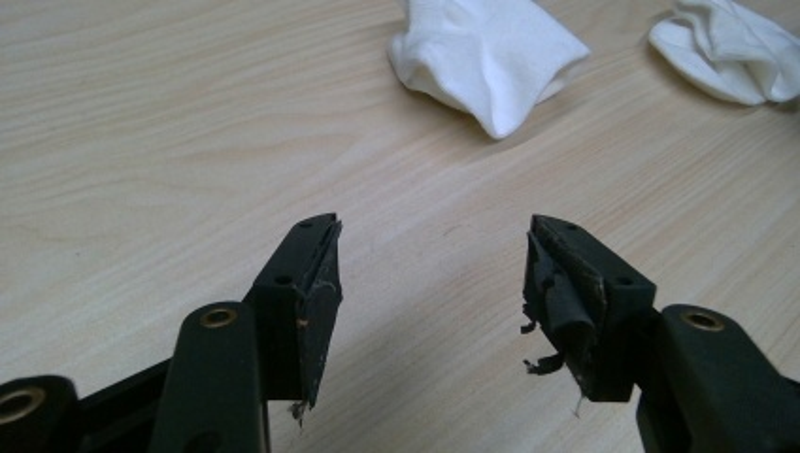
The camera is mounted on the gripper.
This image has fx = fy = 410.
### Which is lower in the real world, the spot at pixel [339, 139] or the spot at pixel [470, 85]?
The spot at pixel [339, 139]

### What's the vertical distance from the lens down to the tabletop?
12.9 centimetres

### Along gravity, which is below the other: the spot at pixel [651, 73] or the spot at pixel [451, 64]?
The spot at pixel [651, 73]

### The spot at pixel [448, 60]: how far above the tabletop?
2.7 centimetres

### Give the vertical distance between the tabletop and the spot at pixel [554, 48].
2.6 centimetres

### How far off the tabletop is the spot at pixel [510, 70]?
1.8 centimetres

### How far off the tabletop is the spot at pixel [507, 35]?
2.4 centimetres

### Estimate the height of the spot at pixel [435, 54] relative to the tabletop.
2.8 centimetres

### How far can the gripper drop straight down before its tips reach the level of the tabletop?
3.2 centimetres

